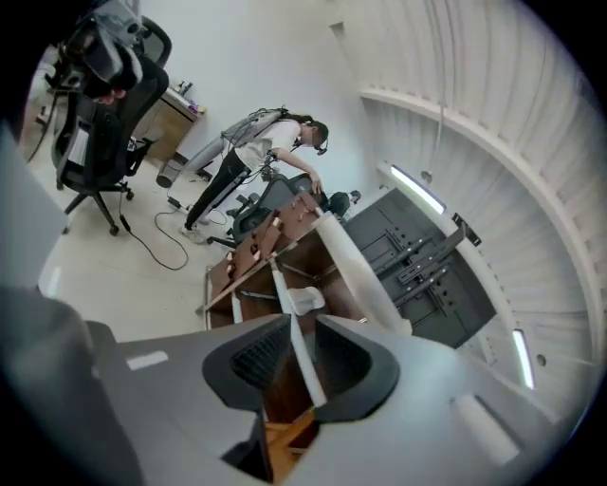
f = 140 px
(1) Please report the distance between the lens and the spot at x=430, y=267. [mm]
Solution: Looks like 677 millimeters.
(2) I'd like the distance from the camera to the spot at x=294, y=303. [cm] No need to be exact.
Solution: I'd estimate 50 centimeters.
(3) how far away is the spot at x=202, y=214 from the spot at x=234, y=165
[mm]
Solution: Approximately 530 millimeters.
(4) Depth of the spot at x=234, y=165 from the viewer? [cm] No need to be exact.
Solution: Approximately 91 centimeters.
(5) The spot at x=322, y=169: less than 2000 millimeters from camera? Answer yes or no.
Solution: no
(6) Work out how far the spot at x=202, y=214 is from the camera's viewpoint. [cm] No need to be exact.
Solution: Depth: 109 centimeters.
